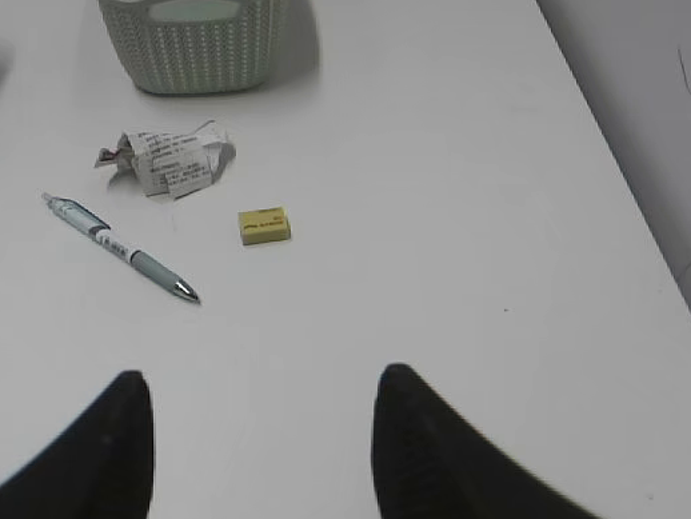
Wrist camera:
If one sentence says the basket at (206, 39) is not left of centre and another says the basket at (206, 39) is not right of centre, which sentence is correct, the second or the first?
Options: the second | the first
Answer:
the second
Is it false that the basket at (206, 39) sits left of the photo's centre?
Options: yes | no
Answer:
no
